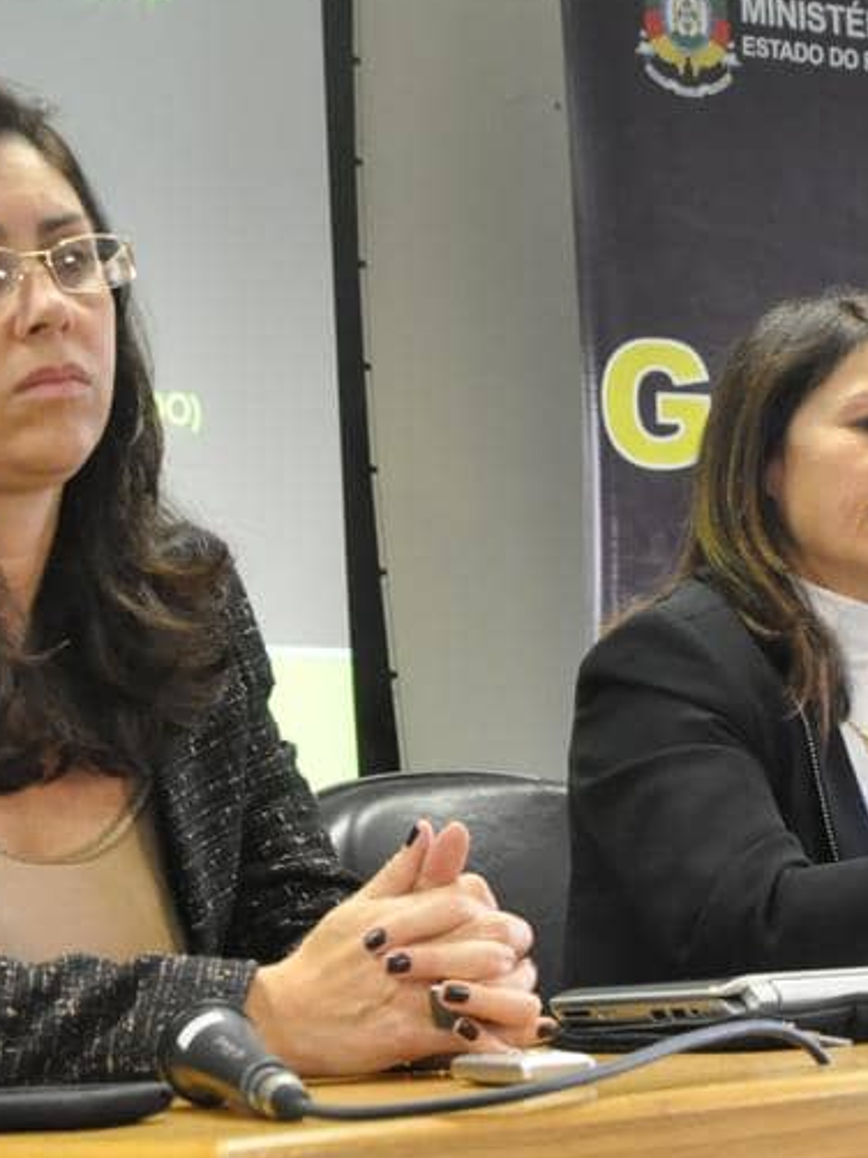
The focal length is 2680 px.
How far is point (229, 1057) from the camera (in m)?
1.14
